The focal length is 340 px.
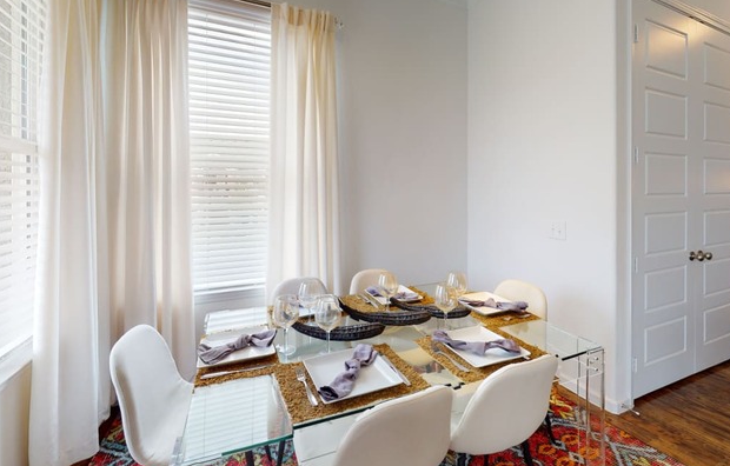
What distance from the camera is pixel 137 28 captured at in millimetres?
2039

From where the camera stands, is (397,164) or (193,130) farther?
(397,164)

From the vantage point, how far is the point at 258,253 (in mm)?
2554

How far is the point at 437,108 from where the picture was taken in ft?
10.2

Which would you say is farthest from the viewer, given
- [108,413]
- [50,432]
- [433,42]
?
[433,42]

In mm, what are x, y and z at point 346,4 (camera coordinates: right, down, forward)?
(-147, -1826, 2704)

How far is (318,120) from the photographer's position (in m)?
2.47

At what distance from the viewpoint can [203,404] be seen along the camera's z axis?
1054 millimetres

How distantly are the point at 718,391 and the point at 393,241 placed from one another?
246 cm

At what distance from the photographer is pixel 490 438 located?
115cm

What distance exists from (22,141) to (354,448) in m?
1.86

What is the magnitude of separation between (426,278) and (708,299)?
2086mm

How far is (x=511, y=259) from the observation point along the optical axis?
2.86 m

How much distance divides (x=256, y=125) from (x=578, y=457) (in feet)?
9.16

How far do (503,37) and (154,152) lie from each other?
2.80 metres

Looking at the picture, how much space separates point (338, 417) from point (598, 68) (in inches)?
97.6

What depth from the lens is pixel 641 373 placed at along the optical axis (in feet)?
7.43

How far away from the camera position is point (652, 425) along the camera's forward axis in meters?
2.04

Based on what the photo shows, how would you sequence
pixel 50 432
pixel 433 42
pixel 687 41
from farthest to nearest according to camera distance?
pixel 433 42 → pixel 687 41 → pixel 50 432

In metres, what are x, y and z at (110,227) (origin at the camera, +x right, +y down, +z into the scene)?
(-1.54, -0.03, 2.04)

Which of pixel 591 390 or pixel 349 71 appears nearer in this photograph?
pixel 591 390

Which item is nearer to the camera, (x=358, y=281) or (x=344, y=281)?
(x=358, y=281)

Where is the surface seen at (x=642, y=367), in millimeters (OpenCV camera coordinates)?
(1813, 882, 2271)
